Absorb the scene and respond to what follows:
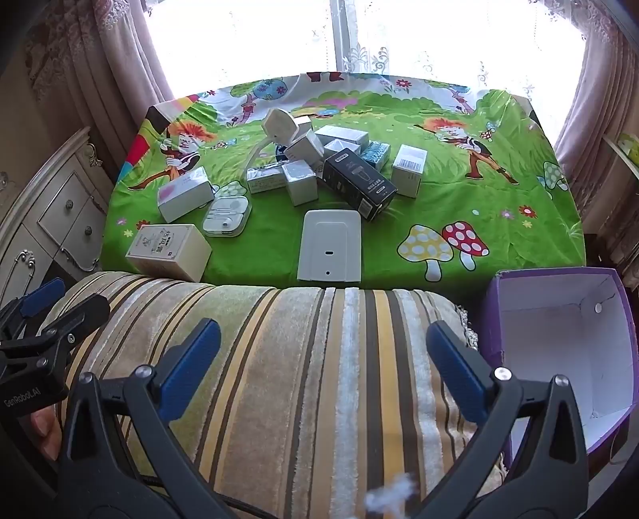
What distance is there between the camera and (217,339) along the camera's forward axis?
10.4 centimetres

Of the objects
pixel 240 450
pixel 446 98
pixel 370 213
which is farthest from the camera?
pixel 446 98

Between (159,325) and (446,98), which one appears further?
(446,98)

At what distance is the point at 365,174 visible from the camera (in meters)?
0.268

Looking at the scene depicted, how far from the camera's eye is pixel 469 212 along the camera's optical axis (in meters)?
0.283

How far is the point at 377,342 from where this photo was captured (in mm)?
139

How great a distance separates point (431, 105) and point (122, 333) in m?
0.727

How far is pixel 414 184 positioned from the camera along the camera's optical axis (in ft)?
0.949

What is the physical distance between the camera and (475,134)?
43.0 cm

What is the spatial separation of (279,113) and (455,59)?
2.098ft

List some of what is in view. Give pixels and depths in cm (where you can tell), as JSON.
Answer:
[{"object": "white earphone case", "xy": [226, 216], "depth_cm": 29.9}, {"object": "striped cushion", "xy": [300, 379], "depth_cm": 11.7}, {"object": "purple box", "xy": [559, 343]}, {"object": "black carton", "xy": [360, 184], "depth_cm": 26.2}, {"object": "green cartoon tablecloth", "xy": [499, 192], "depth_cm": 30.5}, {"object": "white barcode box", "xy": [409, 170], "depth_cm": 28.0}]

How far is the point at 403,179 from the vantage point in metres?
0.291

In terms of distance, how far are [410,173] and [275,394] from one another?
27.4 cm

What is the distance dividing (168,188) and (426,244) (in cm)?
37.4

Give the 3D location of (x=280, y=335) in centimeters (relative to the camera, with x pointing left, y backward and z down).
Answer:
(2.7, -14.5, 5.4)

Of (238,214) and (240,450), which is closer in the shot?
(240,450)

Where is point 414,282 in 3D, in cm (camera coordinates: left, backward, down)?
(-9.3, -23.7, 3.6)

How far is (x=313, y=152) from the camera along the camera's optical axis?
1.032 feet
